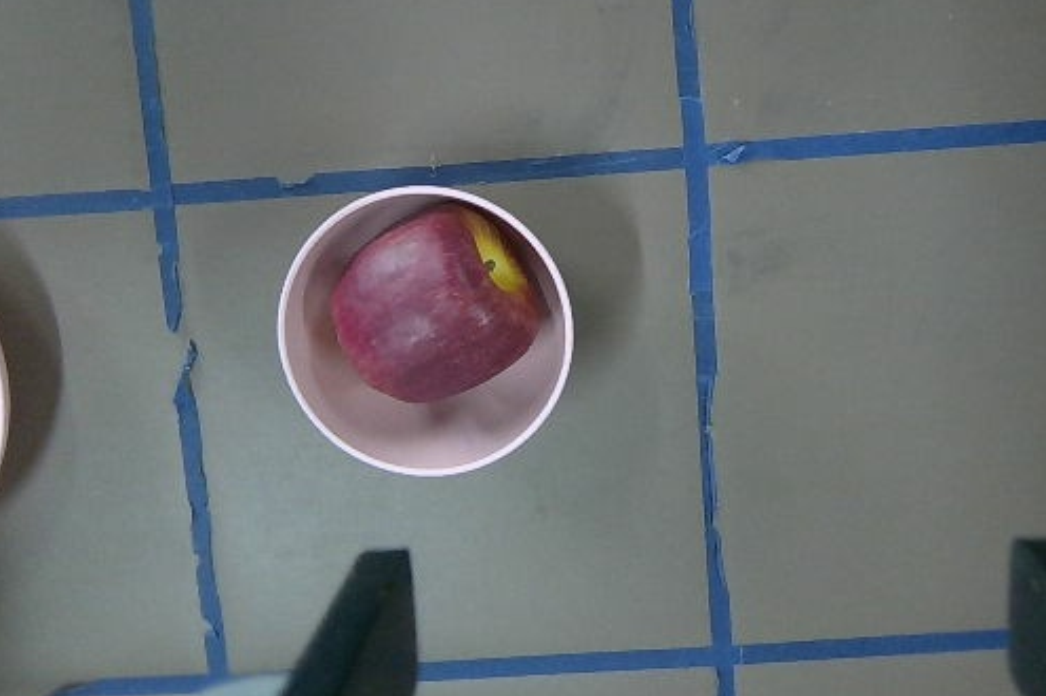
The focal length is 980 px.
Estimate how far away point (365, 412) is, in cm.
41.4
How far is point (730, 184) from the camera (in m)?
0.44
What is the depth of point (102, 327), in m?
0.45
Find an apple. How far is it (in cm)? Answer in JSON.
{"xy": [439, 306], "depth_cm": 38.5}
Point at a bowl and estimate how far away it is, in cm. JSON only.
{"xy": [456, 433], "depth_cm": 41.9}
